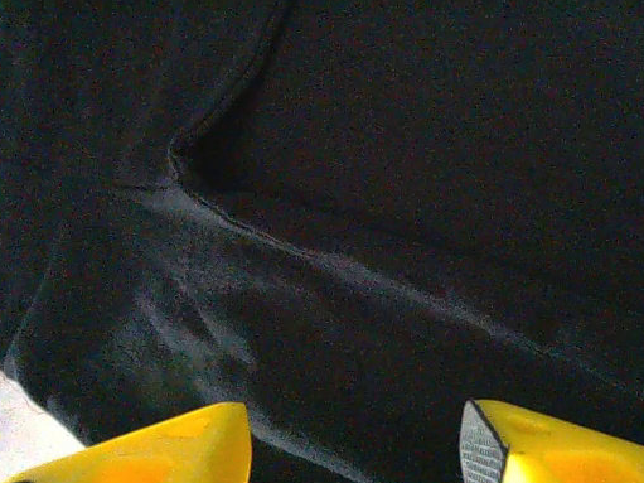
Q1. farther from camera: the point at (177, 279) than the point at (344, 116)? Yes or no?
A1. yes

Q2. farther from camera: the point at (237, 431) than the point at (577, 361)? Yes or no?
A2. no

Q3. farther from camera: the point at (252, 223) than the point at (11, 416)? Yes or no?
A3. no

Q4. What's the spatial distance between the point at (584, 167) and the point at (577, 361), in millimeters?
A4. 48 millimetres

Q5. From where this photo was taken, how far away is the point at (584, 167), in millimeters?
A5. 120 millimetres

